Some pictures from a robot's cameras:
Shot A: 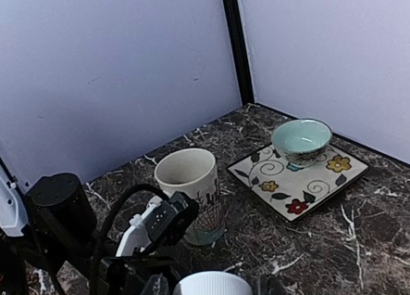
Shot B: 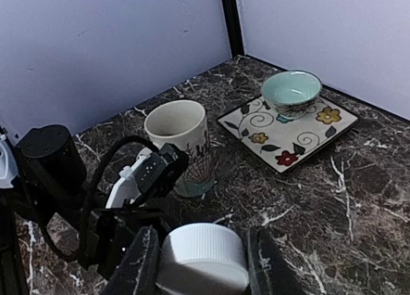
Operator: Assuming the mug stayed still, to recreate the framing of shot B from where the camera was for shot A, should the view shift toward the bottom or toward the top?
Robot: toward the bottom
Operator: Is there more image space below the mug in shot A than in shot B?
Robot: no
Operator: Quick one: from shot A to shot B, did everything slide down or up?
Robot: up
